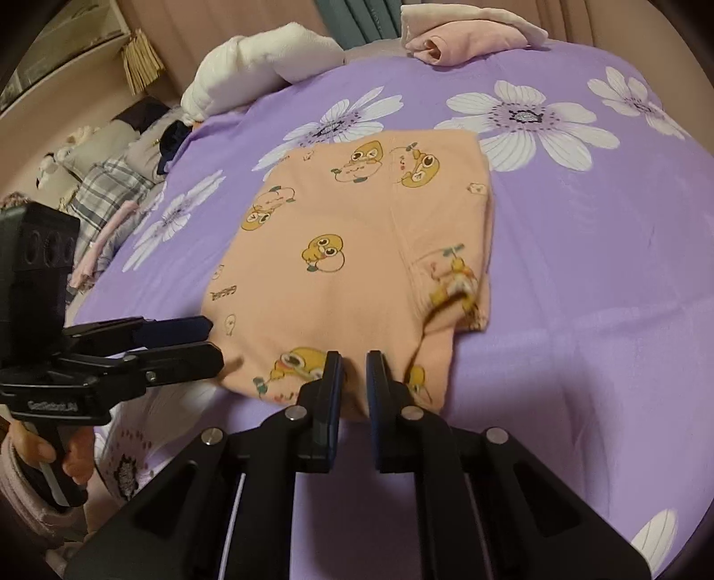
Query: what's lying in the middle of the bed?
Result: a folded peach garment
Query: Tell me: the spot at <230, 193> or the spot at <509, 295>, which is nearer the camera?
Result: The spot at <509, 295>
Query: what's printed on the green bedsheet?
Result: The sheet is purple, not green, and it's printed with large white flowers.
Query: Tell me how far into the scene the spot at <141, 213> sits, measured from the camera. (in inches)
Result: 23 in
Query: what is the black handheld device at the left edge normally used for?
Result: It's a gripper, used for grasping and picking things up.
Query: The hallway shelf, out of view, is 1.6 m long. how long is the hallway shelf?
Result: 1.6 m
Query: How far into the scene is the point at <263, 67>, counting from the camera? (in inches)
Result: 17 in
